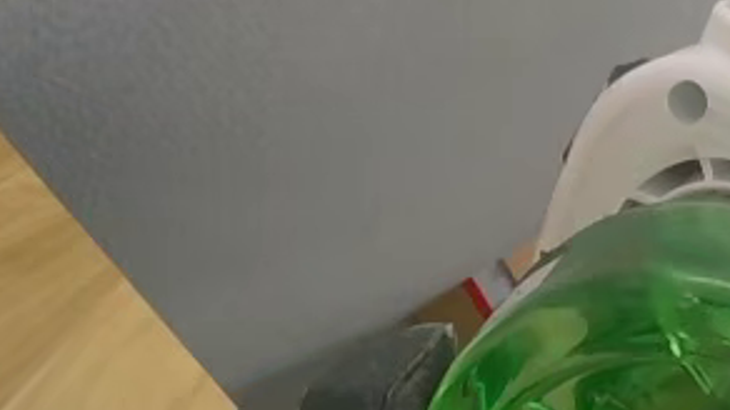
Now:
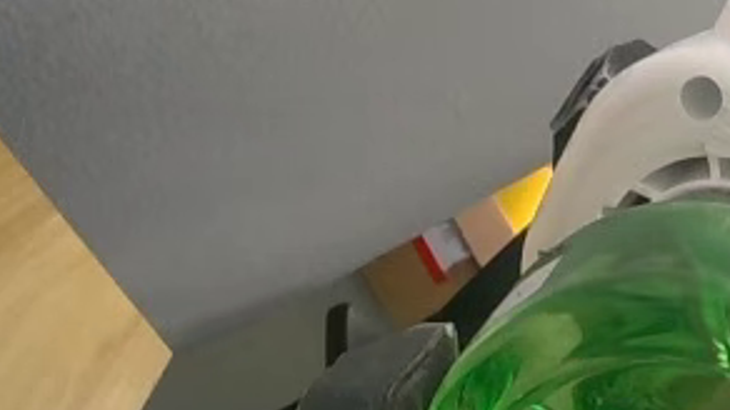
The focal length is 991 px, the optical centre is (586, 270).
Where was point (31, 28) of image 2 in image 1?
[91, 102]
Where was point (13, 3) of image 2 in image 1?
[74, 80]
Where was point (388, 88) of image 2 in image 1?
[433, 138]
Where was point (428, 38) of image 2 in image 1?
[469, 88]
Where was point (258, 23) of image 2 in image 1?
[305, 84]
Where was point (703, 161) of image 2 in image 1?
moved
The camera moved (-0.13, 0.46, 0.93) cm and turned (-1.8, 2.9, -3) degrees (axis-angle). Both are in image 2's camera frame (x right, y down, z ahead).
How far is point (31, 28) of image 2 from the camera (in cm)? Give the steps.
In image 1: (91, 102)
Lens distortion: small
Without the rotation = (91, 102) rotated by (1.8, -2.9, 3) degrees = (34, 37)
Parallax in y = 37 - 28 = 9 px, too small to triangulate
Depth ~ 73.4 cm
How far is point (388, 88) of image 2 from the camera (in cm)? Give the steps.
In image 1: (433, 138)
Lens distortion: small
Without the rotation = (433, 138) rotated by (1.8, -2.9, 3) degrees = (388, 96)
Parallax in y = 96 - 88 = 8 px, too small to triangulate
Depth ~ 81.1 cm
